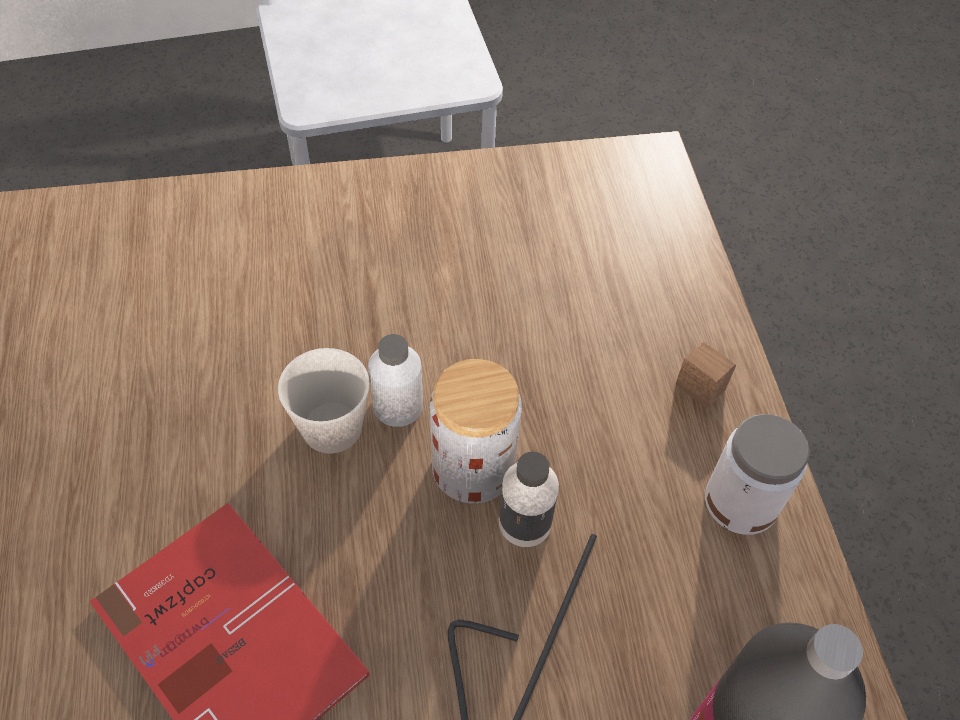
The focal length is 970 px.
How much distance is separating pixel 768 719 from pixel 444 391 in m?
0.40

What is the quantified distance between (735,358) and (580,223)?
0.862 feet

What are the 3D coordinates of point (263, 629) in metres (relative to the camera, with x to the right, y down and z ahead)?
(-0.202, 0.251, 0.909)

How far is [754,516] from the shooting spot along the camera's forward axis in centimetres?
94.8

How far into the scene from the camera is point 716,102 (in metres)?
2.59

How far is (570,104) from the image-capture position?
257.1 cm

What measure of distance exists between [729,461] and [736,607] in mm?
147

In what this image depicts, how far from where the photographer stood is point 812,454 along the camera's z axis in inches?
78.09

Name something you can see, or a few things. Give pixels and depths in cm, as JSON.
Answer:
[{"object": "jar", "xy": [474, 429], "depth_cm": 88.2}, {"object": "bottle", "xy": [791, 677], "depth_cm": 63.3}]

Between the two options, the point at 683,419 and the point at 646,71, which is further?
the point at 646,71

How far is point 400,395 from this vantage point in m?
1.00

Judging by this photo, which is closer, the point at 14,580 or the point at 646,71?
the point at 14,580

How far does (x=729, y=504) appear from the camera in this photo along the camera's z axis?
952 millimetres

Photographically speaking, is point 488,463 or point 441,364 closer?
point 488,463

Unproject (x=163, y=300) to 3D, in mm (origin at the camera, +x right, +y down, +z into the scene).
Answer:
(-371, -70, 1141)

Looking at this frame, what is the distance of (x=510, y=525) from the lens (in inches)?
37.33

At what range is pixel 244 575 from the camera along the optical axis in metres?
0.94

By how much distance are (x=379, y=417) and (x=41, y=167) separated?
5.714 feet
